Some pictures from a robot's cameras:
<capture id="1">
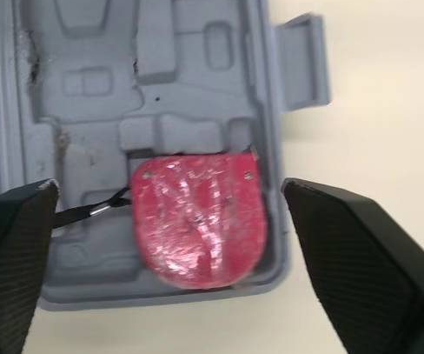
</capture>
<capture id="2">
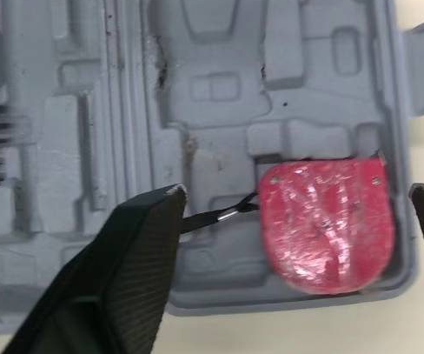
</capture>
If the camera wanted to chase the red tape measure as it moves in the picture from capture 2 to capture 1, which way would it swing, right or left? Left.
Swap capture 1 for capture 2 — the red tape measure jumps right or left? Right.
